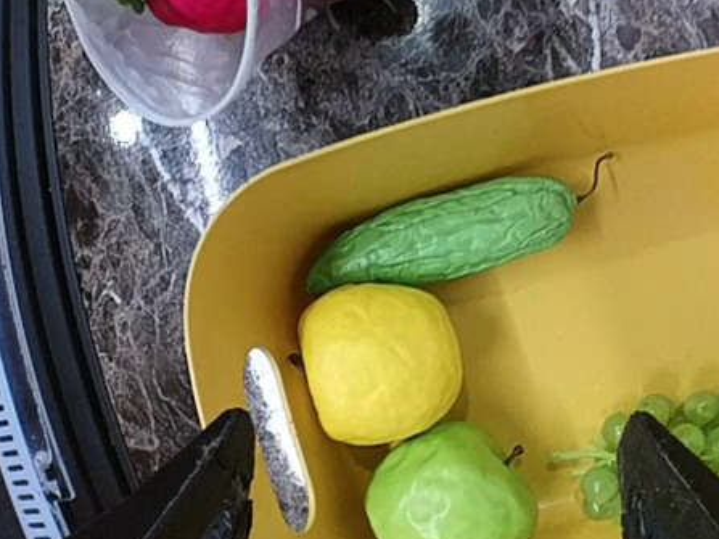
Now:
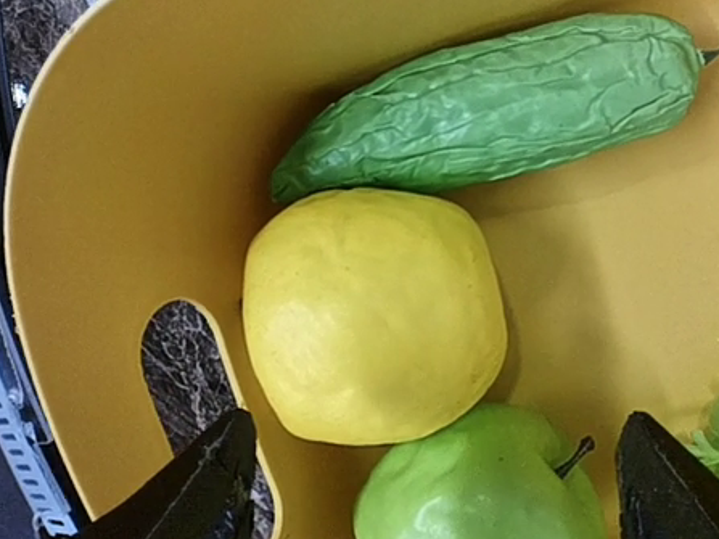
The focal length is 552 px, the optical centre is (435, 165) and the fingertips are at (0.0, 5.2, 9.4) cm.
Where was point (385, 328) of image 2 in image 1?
[395, 355]
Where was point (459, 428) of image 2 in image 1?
[435, 432]
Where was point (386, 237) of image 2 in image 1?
[394, 307]
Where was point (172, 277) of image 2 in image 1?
[253, 334]
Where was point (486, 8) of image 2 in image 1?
[443, 175]
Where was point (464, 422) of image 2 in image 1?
[438, 428]
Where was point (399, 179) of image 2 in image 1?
[392, 278]
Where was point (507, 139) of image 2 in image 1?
[458, 252]
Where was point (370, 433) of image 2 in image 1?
[384, 426]
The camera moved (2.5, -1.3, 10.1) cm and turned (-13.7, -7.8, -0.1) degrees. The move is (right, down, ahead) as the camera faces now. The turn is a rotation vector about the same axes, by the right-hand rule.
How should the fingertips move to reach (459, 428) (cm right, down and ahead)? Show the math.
Same point in image 1: (435, 432)
Lens distortion: significant, but it mostly cancels in the depth
Corrected for the turn = (435, 432) rotated by (13.7, 7.8, 0.1) degrees = (508, 285)
Parallax in y = 285 - 428 = -143 px
Pixels from centre = 285 - 165 = 120 px
Depth = (focal length × move down - pixels from centre × move ahead) / parallax = (552 × (-1.3) - 120 × 10.1) / (-143) = (-717.6 - 1212) / (-143) = -1929.6 / (-143) = 13.5 cm
Right of the camera ≈ 0.6 cm
Down from the camera ≈ 7.0 cm
From the fingertips = (right, down, depth) - fingertips = (0.6, 7.0, 13.5) - (0.0, 5.2, 9.4) = (0.6, 1.8, 4.1) cm
Would closing now pinch that exact spot? no
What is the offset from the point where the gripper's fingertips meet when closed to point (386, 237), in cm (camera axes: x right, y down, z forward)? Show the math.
Same point in image 1: (394, 307)
Lens distortion: small
Corrected for the turn = (394, 307) rotated by (13.7, 7.8, 0.1) degrees = (470, 172)
Parallax in x = 470 - 386 = 84 px
Pixels from centre = 470 - 435 = 35 px
Depth = (focal length × move right - pixels from centre × move ahead) / parallax = (552 × 2.5 - 35 × 10.1) / 84 = (1380 - 353.5) / 84 = 1026.5 / 84 = 12.2 cm
Right of the camera = (x - centre x) × depth / focal length = (386 - 435) × 12.2 / 552 = -1.1 cm
Down from the camera = (y - centre y) × depth / focal length = (237 - 165) × 12.2 / 552 = 1.6 cm
From the fingertips = (right, down, depth) - fingertips = (-1.1, 1.6, 12.2) - (0.0, 5.2, 9.4) = (-1.1, -3.6, 2.8) cm
Would closing now pinch that exact spot? no
